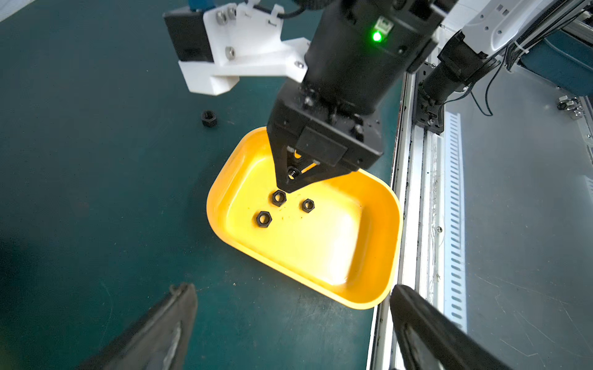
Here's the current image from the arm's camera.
If the end effector travels 10 cm straight along where it's pointed, does it stop short of the lone nut located at (209, 118)? (yes/no) Yes.
Looking down the gripper's axis, how far ahead of the tips is the black nut located at (293, 173)? In cm, please. 11.1 cm.
which way to nudge the arm for the lone nut located at (209, 118), left or right Left.
